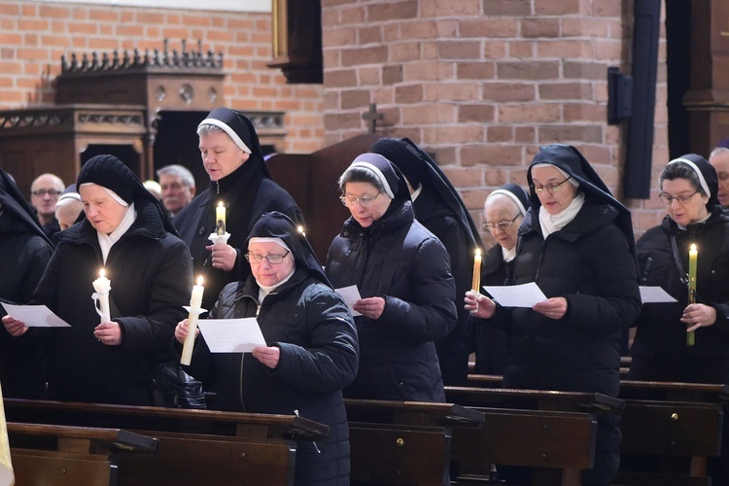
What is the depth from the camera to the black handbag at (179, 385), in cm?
959.3
